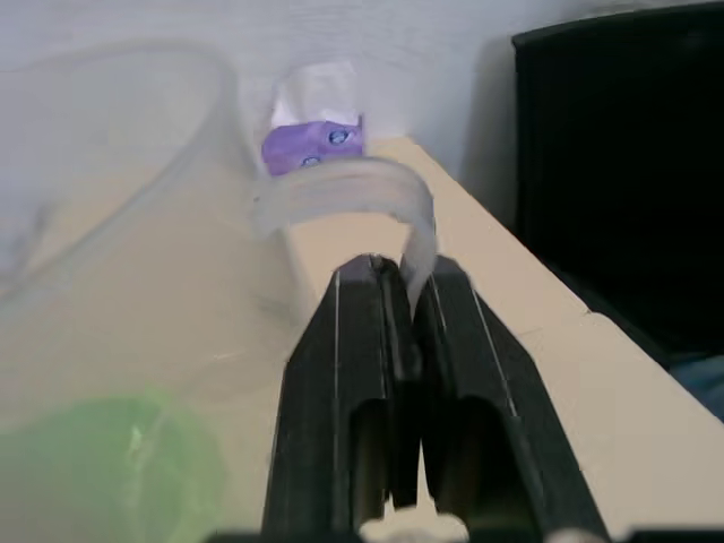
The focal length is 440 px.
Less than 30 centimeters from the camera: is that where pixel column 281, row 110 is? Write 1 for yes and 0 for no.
0

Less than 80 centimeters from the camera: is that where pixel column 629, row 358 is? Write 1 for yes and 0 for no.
1

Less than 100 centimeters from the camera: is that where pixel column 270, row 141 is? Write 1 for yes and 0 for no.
1

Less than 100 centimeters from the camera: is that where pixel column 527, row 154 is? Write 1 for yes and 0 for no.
1

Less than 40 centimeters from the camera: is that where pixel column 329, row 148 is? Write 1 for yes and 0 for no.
0

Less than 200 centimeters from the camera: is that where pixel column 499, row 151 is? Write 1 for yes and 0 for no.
1

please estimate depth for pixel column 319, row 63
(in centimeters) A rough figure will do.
60 centimeters

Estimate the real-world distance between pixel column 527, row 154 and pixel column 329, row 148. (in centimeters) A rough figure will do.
36 centimeters

